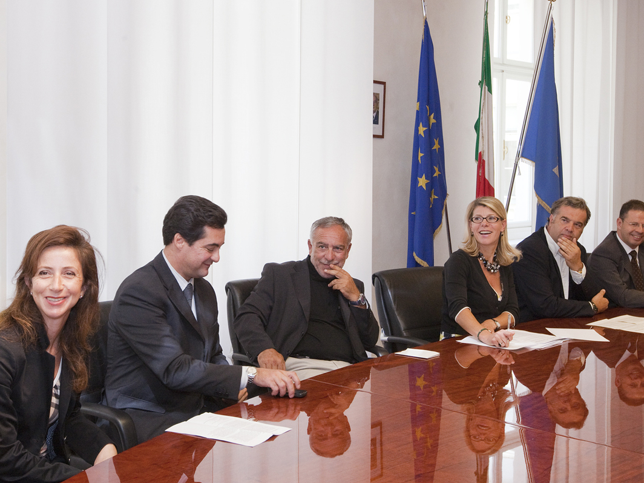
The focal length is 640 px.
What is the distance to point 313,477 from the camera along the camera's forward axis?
139cm

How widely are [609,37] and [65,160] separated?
5960 mm

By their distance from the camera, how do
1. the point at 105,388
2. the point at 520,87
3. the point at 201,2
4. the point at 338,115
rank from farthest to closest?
the point at 520,87
the point at 338,115
the point at 201,2
the point at 105,388

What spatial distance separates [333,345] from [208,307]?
75cm

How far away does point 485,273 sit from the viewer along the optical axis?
3.34 metres

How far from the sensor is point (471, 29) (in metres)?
5.57

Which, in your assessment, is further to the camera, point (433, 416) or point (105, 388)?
point (105, 388)

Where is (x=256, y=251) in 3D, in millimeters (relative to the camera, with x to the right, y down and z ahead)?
(-397, 60, 3894)

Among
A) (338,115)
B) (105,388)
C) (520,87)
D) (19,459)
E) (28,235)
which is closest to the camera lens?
(19,459)

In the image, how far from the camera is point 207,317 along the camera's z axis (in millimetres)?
2483

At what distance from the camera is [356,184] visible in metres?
4.39

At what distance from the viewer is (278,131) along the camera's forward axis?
13.0 feet

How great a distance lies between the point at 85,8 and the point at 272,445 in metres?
2.42

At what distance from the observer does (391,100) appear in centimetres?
497

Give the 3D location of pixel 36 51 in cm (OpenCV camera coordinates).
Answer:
(-129, -86, 292)

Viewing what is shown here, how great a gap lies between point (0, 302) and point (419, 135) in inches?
123

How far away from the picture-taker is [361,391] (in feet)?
6.71

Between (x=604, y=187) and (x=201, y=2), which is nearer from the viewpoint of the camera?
(x=201, y=2)

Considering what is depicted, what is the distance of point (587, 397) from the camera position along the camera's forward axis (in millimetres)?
2006

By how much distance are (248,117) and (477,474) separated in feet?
9.26

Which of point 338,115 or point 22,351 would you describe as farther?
point 338,115

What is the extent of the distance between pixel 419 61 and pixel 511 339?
9.89ft

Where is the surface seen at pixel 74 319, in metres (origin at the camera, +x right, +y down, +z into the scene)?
(-0.72, 0.23, 1.89)
